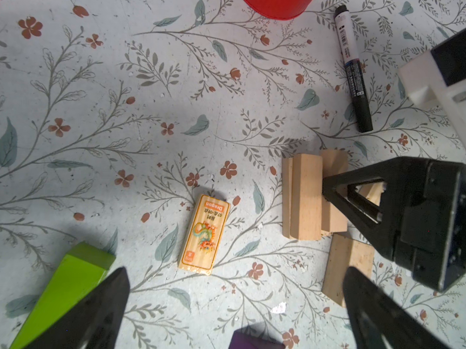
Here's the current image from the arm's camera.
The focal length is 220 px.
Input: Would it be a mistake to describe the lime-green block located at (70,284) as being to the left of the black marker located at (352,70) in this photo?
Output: no
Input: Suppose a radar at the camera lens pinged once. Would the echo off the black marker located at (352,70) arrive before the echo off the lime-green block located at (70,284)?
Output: no
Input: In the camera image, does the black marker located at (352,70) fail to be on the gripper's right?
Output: no
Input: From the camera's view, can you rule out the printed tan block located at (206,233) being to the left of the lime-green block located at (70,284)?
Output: yes
